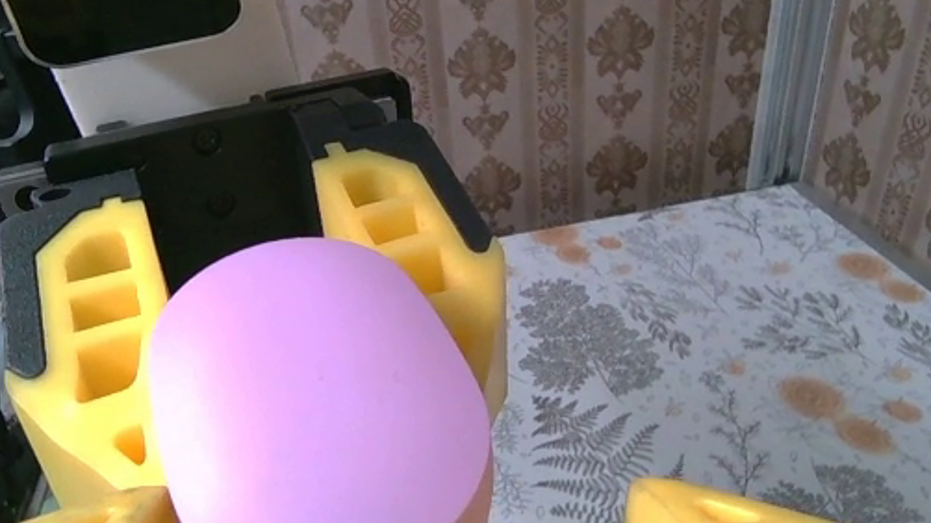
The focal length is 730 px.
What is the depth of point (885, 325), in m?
0.56
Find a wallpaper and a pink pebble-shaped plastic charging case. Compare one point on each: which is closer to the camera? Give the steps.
Wallpaper: pixel (894, 158), depth: about 65.5 cm
Pink pebble-shaped plastic charging case: pixel (325, 431), depth: about 8.6 cm
Comparison: 8.6 < 65.5
Answer: pink pebble-shaped plastic charging case
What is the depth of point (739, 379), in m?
0.53
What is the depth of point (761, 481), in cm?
45.2
